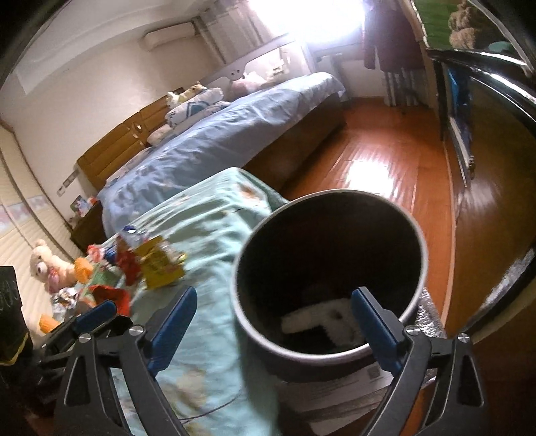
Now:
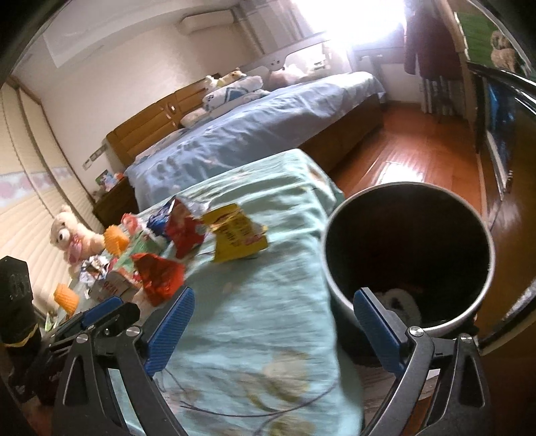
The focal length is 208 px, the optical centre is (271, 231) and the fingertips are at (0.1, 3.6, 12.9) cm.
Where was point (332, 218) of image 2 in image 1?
[250, 239]
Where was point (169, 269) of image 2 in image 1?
[118, 297]
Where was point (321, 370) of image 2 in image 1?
[217, 386]
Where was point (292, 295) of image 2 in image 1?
[199, 319]
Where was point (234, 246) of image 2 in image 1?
[160, 275]
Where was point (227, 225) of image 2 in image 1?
[149, 259]
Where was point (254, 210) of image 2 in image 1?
[183, 237]
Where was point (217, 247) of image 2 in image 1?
[146, 277]
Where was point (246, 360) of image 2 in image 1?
[167, 373]
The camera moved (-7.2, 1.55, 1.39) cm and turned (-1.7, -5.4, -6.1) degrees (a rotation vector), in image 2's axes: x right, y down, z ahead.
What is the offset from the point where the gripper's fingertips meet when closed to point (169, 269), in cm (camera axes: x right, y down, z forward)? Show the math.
In image 1: (118, 297)
Lens distortion: too large to triangulate
Estimated depth ≈ 21.7 cm
Right of the camera ≈ -11.8 cm
Down from the camera ≈ 4.4 cm
Offset = (right, down, depth) − fingertips = (-11.8, 4.4, 21.7) − (0.1, 3.6, 12.9) = (-11.9, 0.8, 8.8) cm
Is that point where the fingertips would close? no
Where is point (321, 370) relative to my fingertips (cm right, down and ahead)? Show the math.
In image 1: (217, 386)
Lens distortion: too large to triangulate
Estimated depth ≈ 11.0 cm
Right of the camera ≈ 3.2 cm
Down from the camera ≈ 9.0 cm
Offset = (right, down, depth) − fingertips = (3.2, 9.0, 11.0) − (0.1, 3.6, 12.9) = (3.1, 5.4, -1.9) cm
Is that point where the fingertips would close? no
